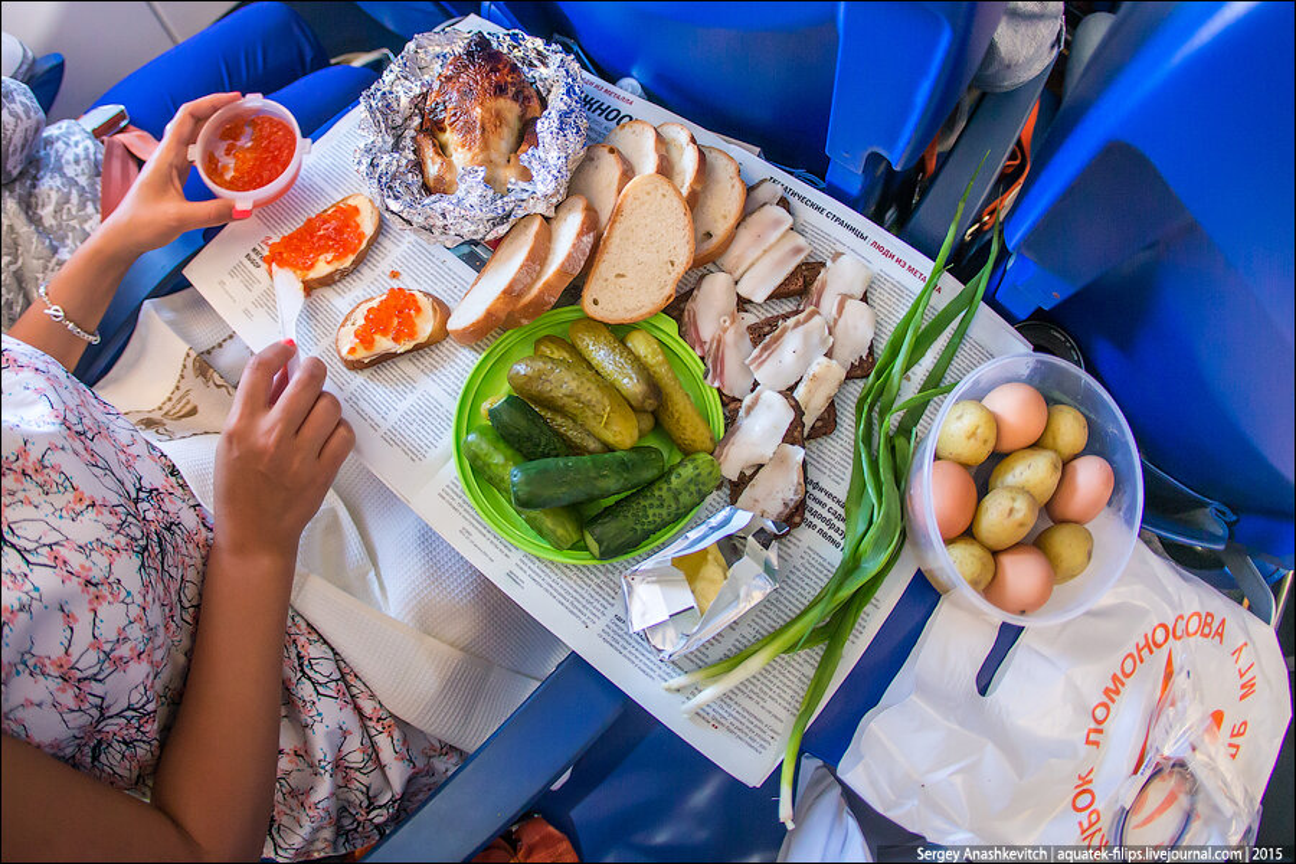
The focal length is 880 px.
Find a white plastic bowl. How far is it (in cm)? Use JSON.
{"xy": [1100, 444], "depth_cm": 60.5}
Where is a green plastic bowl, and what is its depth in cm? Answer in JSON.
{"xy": [497, 385], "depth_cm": 67.7}
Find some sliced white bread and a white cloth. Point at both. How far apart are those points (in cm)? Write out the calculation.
Sliced white bread: at (640, 254), depth ≈ 66.0 cm
White cloth: at (346, 549), depth ≈ 66.9 cm
Difference across the image ≈ 31.4 cm
Depth difference = 66.9 − 66.0 = 0.9 cm
Straight-line distance = √(difference across the image² + depth difference²) = √(31.4² + 0.9²) = 31.4 cm
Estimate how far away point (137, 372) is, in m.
0.703
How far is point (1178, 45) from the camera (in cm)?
45.1
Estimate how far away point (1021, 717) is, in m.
0.575
